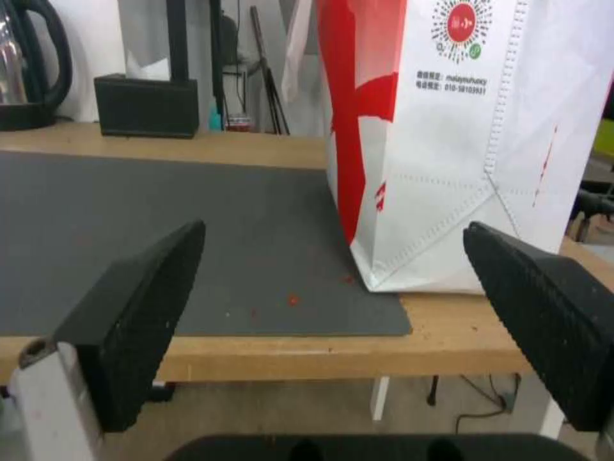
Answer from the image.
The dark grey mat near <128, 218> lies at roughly 40.1 cm from the camera.
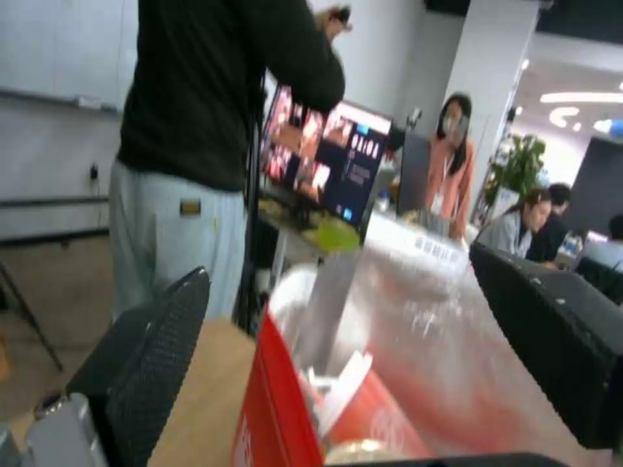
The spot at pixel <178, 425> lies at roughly 45.4 cm from the camera.
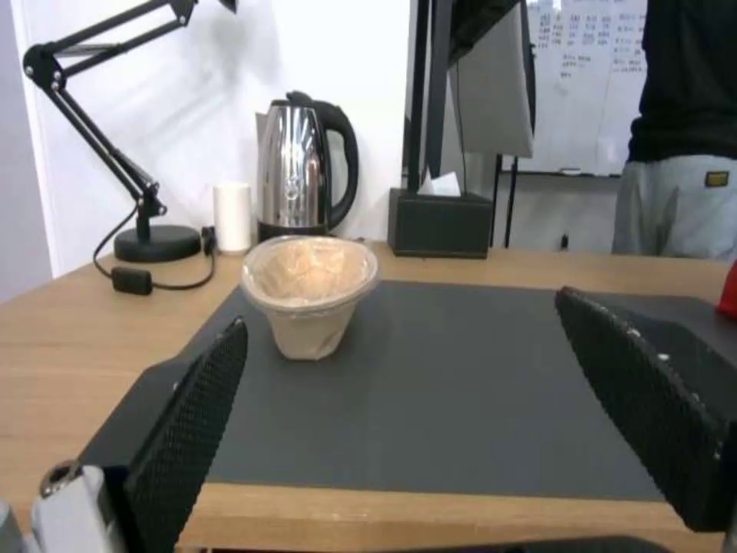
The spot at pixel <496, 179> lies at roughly 254.2 cm from the camera.
